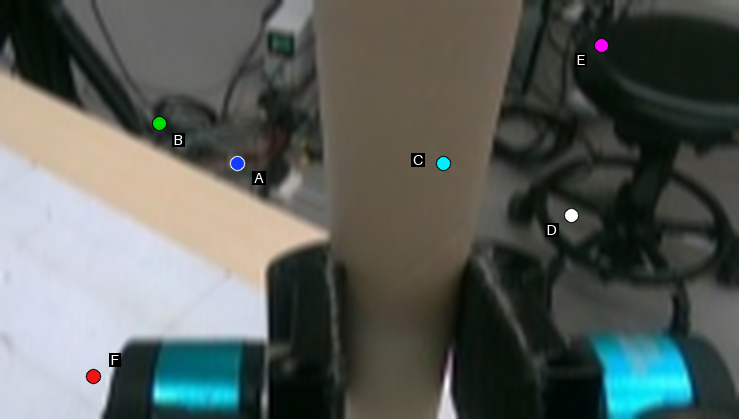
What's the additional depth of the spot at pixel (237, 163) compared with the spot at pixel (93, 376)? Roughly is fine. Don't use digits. one hundred twenty-one centimetres
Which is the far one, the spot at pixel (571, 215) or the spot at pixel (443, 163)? the spot at pixel (571, 215)
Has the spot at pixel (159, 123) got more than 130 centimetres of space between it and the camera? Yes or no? yes
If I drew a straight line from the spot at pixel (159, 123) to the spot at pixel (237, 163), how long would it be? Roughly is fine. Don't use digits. twenty-four centimetres
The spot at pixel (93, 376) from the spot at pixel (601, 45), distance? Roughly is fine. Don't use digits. ninety-five centimetres
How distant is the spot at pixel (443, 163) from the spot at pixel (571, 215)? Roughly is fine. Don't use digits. one hundred fifty-five centimetres
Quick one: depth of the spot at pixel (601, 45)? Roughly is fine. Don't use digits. one hundred twenty centimetres
